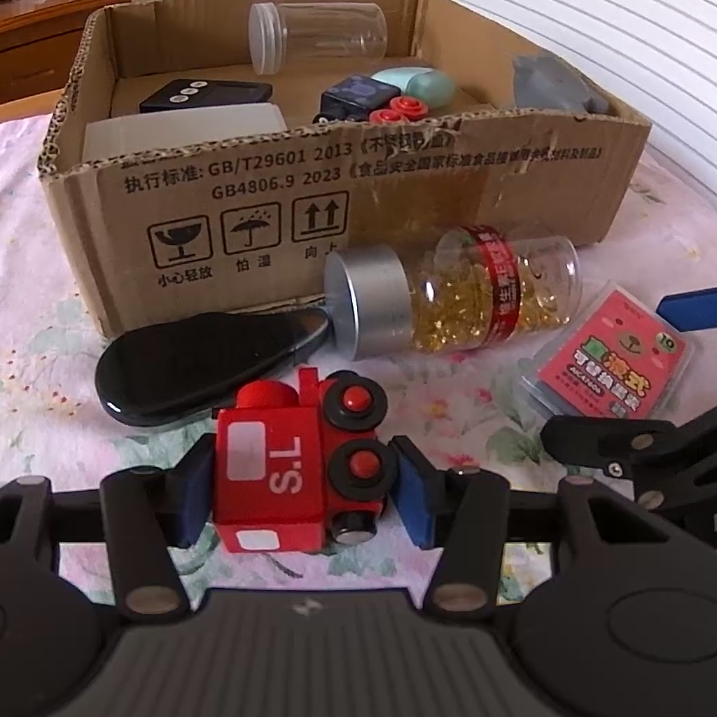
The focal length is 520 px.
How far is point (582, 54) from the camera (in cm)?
45.8
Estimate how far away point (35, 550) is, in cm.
6.8
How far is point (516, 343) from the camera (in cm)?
20.1
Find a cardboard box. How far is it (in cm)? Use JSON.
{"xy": [232, 223], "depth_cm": 16.7}
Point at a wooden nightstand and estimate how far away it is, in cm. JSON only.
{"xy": [18, 52], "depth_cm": 81.3}
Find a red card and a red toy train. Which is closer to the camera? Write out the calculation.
Red card: at (617, 362), depth ≈ 18.3 cm
Red toy train: at (302, 470), depth ≈ 13.0 cm
Depths: 13.0 < 18.3
Closer: red toy train
